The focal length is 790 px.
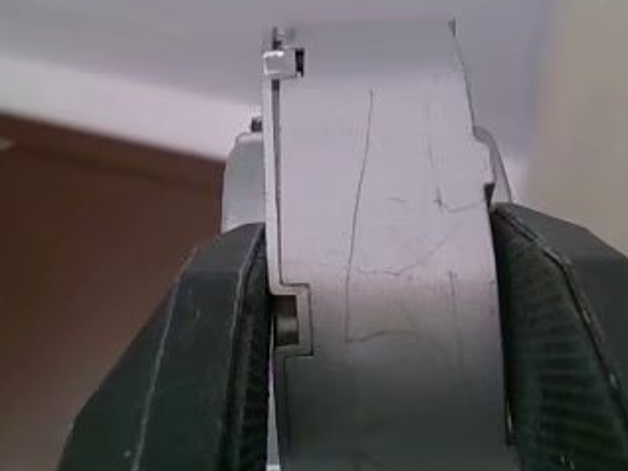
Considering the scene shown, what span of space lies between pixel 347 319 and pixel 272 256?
0.036 feet

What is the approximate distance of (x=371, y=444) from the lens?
0.296ft

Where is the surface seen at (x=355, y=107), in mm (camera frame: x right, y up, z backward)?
(5, 16, -100)

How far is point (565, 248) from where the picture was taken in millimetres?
79

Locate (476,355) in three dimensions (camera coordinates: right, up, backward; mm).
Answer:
(18, -13, -88)

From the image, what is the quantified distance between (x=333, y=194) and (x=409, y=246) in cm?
1.1

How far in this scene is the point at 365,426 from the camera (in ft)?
0.293

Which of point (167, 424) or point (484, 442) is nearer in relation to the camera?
point (167, 424)

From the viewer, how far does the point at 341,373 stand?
0.289 ft

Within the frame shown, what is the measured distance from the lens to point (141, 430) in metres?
0.066

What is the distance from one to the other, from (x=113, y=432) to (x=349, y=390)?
3.0 cm

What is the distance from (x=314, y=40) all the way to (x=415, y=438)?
0.173 feet

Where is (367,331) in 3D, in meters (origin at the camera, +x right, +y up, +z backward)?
(0.006, -0.011, -0.088)

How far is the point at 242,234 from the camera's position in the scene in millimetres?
92

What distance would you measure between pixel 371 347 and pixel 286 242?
15mm

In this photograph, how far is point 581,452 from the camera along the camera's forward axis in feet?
0.234

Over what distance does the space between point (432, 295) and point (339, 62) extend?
35 mm

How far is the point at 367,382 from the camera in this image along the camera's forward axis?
88mm

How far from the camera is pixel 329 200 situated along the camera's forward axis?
9.3cm
